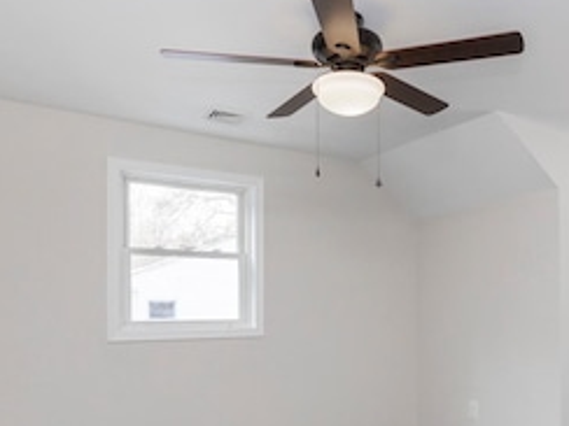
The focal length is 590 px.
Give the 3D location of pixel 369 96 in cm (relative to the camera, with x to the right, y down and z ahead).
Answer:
(32, -40, 216)

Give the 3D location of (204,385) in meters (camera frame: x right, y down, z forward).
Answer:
(-0.51, 1.18, 4.01)

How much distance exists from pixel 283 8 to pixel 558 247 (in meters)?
2.27

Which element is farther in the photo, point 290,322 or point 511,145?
point 290,322

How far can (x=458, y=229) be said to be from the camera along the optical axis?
174 inches

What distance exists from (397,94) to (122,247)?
224 cm

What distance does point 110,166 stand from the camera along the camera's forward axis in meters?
4.00

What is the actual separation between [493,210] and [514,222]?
0.72 ft

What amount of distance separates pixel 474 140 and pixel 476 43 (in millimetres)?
1804

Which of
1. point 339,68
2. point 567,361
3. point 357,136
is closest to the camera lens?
point 339,68

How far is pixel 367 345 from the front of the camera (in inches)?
180

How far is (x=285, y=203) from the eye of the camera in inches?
175

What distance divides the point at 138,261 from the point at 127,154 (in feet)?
2.21

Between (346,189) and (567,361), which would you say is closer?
(567,361)

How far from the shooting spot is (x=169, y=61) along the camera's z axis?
3079 mm

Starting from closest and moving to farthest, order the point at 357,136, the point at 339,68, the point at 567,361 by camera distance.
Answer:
the point at 339,68 < the point at 567,361 < the point at 357,136

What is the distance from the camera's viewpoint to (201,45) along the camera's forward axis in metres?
2.85

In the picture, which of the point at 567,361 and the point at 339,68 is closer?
the point at 339,68

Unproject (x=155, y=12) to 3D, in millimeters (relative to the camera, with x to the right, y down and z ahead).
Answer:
(-460, -750, 2618)

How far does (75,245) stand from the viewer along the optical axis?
3.86 m

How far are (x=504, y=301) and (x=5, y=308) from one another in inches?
122

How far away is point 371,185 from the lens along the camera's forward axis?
475cm

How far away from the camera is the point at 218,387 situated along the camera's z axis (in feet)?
13.3
